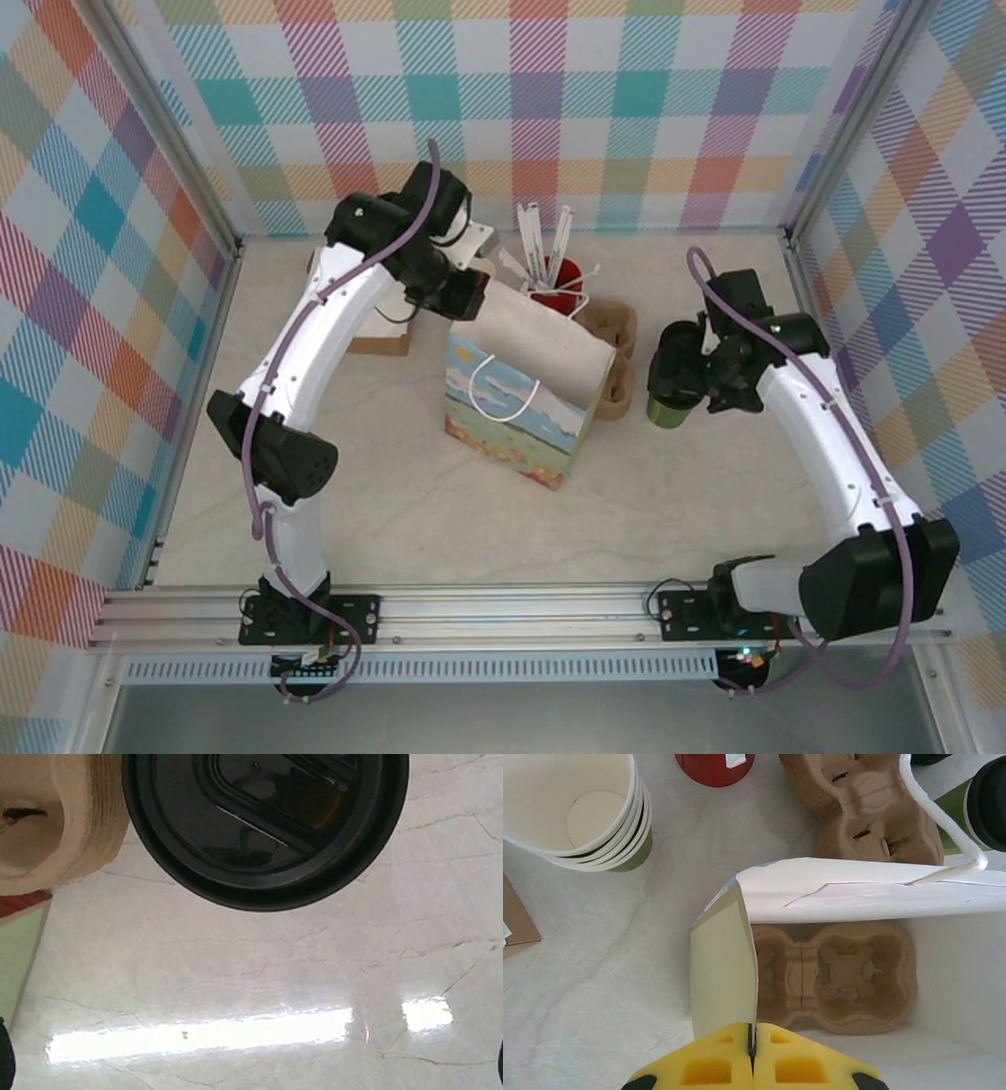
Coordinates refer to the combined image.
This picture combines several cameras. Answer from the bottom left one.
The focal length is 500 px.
Operator: Where's the round black lid at x=266, y=761 relative to you, gripper frame, all three ways?
Robot: 0.1 in right, 1.3 in up, 2.9 in forward
